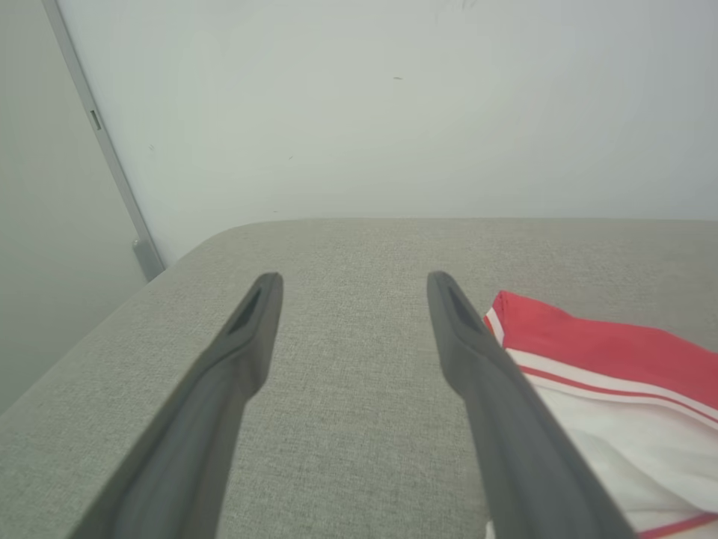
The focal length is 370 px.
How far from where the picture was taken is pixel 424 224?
0.467m

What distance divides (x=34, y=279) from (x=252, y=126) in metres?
0.485

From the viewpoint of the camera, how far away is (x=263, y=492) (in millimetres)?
206

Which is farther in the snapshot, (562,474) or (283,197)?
(283,197)

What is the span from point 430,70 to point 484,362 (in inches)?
23.34

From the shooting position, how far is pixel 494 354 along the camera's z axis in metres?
0.076

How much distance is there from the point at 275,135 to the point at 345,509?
2.063ft

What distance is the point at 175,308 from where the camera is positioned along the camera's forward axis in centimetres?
37.5

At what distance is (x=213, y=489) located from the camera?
0.212 ft

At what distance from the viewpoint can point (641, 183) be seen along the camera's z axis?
570 mm

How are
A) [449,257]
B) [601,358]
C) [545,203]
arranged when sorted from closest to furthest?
1. [601,358]
2. [449,257]
3. [545,203]

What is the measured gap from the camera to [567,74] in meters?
0.516

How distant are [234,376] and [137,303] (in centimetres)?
39.6

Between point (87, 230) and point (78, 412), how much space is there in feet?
2.011

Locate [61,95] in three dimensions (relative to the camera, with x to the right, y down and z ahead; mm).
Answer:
(-551, -322, 659)

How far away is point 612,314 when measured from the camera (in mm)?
276

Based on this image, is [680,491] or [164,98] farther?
[164,98]

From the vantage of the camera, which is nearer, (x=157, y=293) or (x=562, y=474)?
(x=562, y=474)

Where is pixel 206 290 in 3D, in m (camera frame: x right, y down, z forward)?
(-0.161, 0.021, 0.394)

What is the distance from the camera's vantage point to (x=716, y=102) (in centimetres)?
48.6

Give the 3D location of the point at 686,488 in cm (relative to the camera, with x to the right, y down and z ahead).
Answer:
(16.0, 10.7, 16.9)

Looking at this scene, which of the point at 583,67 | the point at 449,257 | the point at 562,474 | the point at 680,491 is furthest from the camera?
the point at 583,67

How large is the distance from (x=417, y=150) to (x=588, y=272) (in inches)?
15.15
